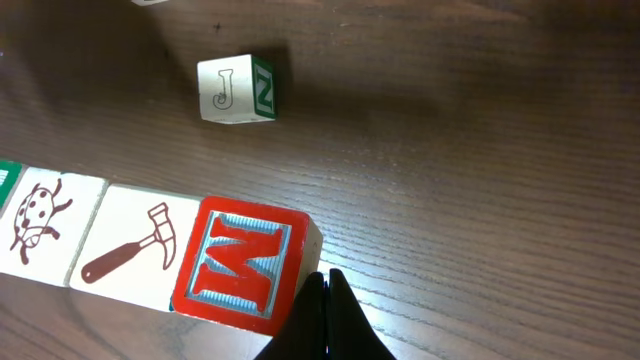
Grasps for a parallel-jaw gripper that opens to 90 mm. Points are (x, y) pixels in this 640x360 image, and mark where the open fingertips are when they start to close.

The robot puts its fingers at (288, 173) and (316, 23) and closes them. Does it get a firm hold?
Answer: No

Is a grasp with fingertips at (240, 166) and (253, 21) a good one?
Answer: Yes

